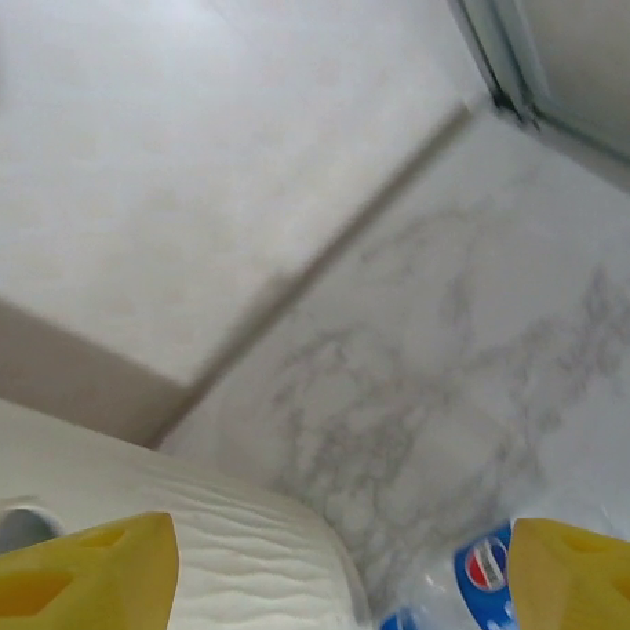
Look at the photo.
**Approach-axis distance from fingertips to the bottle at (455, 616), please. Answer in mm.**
168 millimetres in the pointing direction.

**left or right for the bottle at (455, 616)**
For the bottle at (455, 616), it's right.

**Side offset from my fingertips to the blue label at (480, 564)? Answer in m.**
0.074 metres to the right or so.

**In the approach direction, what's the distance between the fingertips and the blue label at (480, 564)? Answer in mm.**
Estimated 147 millimetres.

